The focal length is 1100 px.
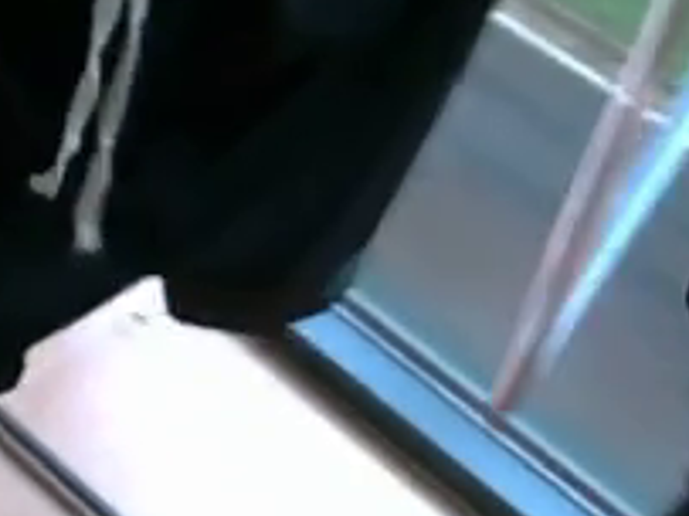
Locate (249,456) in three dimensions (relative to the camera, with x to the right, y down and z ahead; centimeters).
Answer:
(-11.1, 23.1, 127.5)

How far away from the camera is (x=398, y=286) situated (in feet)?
4.428

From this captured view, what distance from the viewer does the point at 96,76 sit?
0.484 metres

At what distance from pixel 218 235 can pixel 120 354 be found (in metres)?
0.746

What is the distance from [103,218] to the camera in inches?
22.18

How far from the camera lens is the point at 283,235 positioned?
2.035 ft

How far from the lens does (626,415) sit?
4.016 ft

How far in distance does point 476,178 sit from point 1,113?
717 millimetres

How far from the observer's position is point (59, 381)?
128.3 centimetres

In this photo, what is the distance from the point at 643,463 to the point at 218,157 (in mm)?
834

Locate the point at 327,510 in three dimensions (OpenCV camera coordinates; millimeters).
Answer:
(-20, 289, 1254)

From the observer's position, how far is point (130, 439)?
126.0 centimetres

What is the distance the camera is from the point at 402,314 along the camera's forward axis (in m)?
1.357

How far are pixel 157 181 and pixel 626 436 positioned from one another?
0.823 metres

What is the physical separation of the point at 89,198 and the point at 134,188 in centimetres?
2.8

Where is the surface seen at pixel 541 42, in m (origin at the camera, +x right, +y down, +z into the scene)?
(0.167, -0.184, 0.983)

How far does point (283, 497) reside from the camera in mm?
1253
